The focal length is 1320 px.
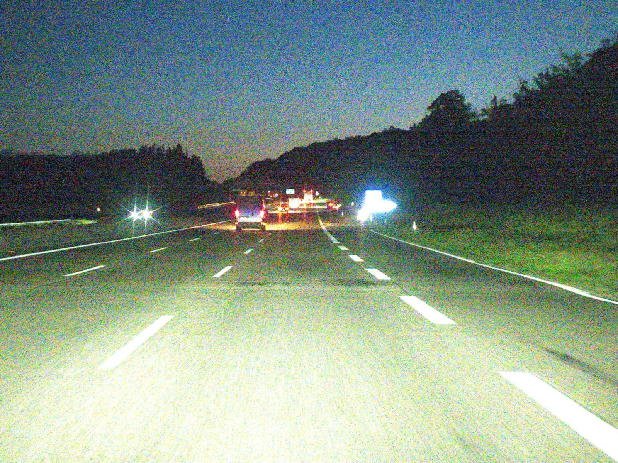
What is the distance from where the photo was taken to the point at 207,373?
12.9 meters

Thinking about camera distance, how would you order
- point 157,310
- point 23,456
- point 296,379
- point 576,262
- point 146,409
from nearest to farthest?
point 23,456 → point 146,409 → point 296,379 → point 157,310 → point 576,262

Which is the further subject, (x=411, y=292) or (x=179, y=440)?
(x=411, y=292)

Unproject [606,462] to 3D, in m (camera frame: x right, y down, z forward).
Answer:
(1.88, 1.45, 8.35)

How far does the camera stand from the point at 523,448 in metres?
8.90

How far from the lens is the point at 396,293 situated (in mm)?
25215

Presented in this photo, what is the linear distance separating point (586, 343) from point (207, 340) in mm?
4539

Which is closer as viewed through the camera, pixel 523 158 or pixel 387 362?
pixel 387 362

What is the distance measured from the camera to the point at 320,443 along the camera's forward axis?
8972 millimetres

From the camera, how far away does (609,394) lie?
1142 centimetres

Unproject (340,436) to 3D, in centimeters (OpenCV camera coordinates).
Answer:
(22, 143, 928)

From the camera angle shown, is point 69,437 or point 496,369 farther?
point 496,369

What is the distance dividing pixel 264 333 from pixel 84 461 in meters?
8.68

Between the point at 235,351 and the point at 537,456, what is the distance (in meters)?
6.69

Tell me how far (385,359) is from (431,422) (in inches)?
164

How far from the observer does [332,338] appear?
16294 millimetres

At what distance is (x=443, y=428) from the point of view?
9.64 meters

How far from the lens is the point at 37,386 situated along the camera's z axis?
38.8 feet

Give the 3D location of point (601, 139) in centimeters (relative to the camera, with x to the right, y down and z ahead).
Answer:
(1191, -370, 5385)

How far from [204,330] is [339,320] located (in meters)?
2.49

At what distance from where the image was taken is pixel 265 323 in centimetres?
1841

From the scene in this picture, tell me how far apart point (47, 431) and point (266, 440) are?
1.63 m

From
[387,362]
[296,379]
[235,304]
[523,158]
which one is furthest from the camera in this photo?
[523,158]
